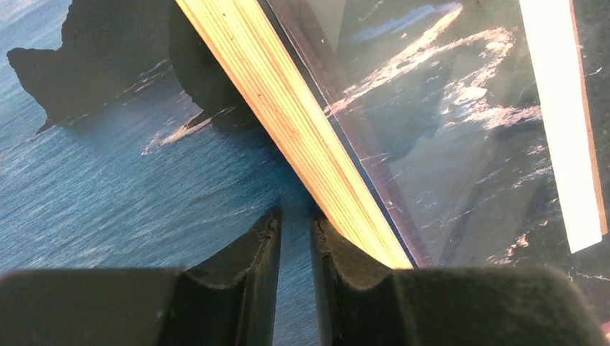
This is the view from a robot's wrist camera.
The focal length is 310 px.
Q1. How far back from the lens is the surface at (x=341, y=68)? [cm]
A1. Around 12.3 cm.

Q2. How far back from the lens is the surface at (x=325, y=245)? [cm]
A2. Around 9.5 cm.

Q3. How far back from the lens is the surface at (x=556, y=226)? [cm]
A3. Around 16.7 cm.

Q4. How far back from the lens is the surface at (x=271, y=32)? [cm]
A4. Around 10.3 cm.

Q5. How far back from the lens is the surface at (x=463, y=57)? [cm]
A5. Around 12.5 cm.

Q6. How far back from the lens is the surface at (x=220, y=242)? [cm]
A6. Around 15.3 cm.

